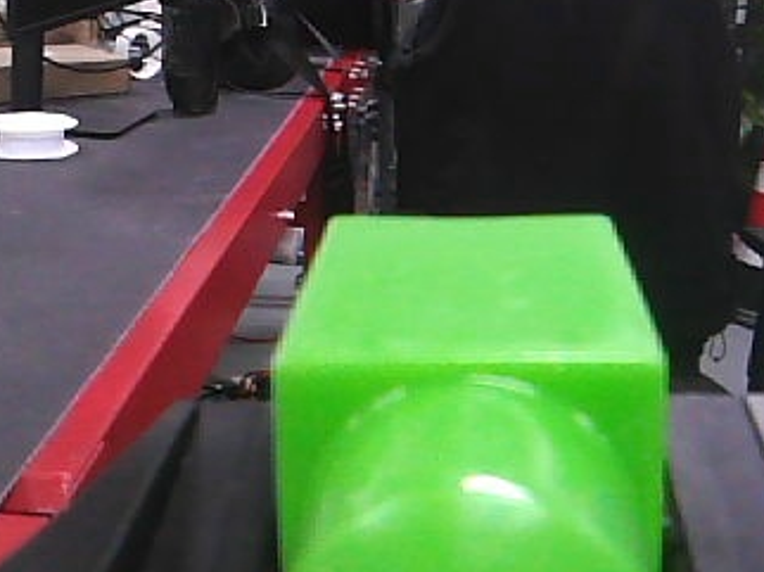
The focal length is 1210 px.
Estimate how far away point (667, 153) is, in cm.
178.9
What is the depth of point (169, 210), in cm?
123.6
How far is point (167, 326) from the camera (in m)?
0.933
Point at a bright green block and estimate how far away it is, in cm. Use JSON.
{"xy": [468, 383], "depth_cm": 8.8}
